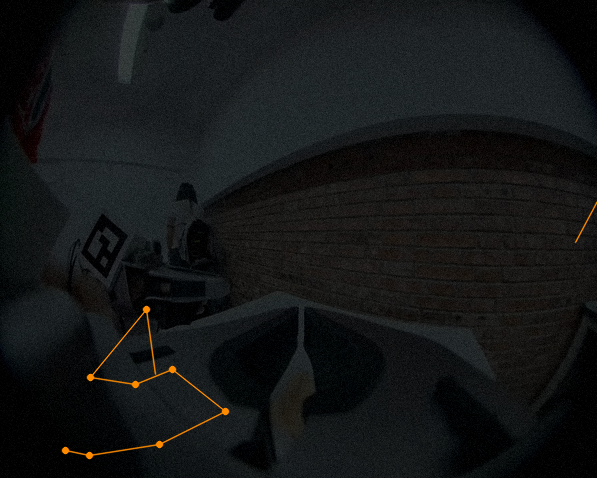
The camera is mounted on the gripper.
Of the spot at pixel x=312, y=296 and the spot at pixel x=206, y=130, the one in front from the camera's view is the spot at pixel x=312, y=296.
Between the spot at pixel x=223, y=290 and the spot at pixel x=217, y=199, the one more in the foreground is the spot at pixel x=223, y=290.
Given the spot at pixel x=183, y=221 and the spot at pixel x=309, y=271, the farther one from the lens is the spot at pixel x=183, y=221.
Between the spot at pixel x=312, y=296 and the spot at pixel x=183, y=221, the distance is 1.339 m.
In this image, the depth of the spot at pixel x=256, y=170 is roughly 0.811 m.
